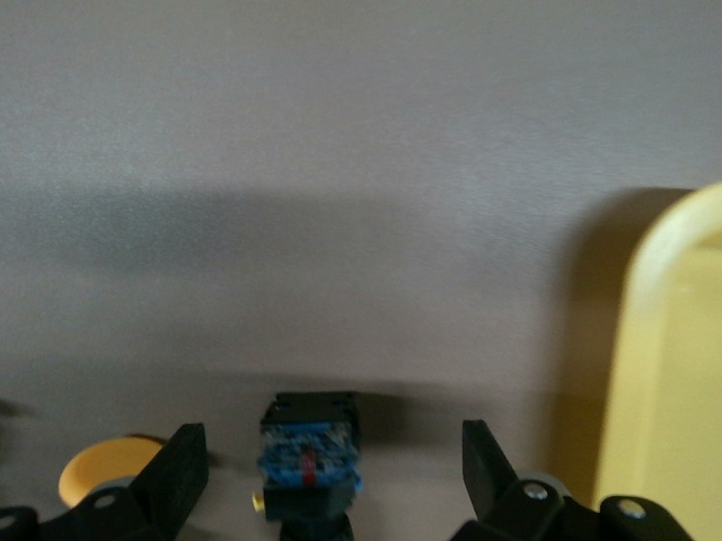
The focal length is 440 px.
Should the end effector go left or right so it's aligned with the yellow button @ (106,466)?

Left

